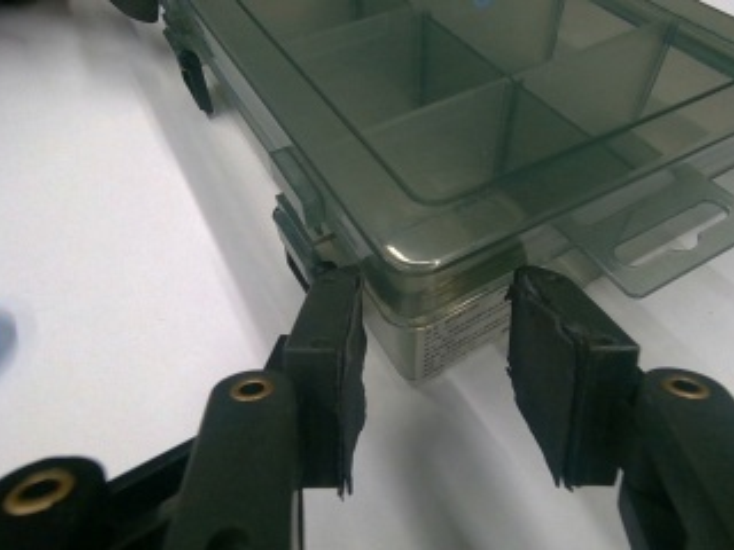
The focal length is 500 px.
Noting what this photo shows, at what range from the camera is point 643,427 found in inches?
2.50

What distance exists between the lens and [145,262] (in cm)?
15.8

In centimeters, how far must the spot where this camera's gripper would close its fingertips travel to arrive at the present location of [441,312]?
1.0

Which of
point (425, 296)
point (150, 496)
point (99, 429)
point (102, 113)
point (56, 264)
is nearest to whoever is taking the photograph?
point (150, 496)

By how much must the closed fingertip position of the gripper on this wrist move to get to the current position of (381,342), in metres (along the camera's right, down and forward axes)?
(-0.011, 0.009, 0.018)

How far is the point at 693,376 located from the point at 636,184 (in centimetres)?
5.2

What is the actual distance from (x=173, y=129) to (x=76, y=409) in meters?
0.116

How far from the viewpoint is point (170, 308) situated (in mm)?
147

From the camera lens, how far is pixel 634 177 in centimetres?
10.3

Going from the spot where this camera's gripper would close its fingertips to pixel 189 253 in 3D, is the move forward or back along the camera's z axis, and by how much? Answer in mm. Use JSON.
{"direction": "forward", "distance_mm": 48}

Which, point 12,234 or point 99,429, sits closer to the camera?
point 99,429

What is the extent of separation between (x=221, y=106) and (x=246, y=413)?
0.174 meters

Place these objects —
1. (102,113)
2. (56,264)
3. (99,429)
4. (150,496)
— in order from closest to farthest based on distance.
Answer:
(150,496) → (99,429) → (56,264) → (102,113)

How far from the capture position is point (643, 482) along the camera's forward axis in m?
0.064

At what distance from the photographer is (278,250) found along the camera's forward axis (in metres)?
0.157

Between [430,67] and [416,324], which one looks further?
[430,67]

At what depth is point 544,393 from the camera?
0.080m

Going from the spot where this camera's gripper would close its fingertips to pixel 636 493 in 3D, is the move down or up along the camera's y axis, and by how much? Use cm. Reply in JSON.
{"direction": "down", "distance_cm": 2.1}

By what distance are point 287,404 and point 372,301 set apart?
0.138 ft

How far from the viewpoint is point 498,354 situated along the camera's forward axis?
13.0cm

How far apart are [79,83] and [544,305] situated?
9.14 inches

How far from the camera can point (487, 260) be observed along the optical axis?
0.097 metres

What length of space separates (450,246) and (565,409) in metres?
0.035

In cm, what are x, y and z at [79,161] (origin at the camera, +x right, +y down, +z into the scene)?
(-10.8, -4.3, 19.2)

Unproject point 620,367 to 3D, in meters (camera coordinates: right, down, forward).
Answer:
(0.036, 0.013, 0.069)

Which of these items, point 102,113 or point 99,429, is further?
point 102,113

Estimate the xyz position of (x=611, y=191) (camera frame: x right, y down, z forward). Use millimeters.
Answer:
(51, -18, 101)
